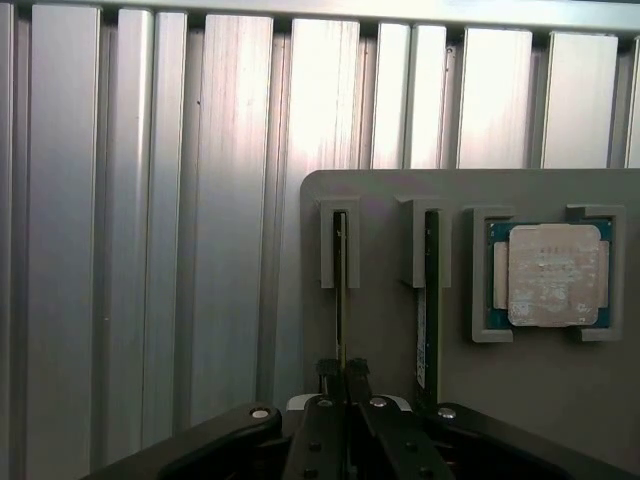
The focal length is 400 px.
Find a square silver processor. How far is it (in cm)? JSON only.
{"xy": [554, 257], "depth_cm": 16.3}
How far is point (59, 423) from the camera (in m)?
0.188
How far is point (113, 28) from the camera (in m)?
0.183
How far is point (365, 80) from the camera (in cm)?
18.3
